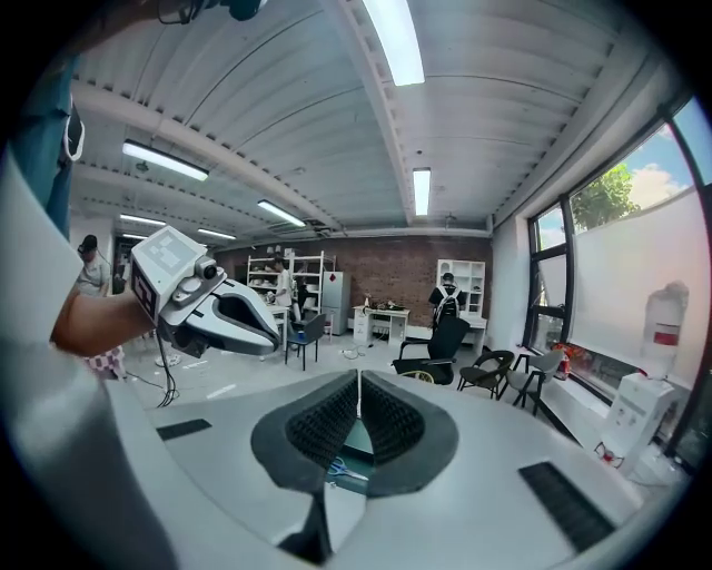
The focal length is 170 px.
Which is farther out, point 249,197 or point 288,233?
point 288,233
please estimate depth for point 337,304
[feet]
13.9 feet
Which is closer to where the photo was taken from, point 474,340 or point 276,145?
point 276,145
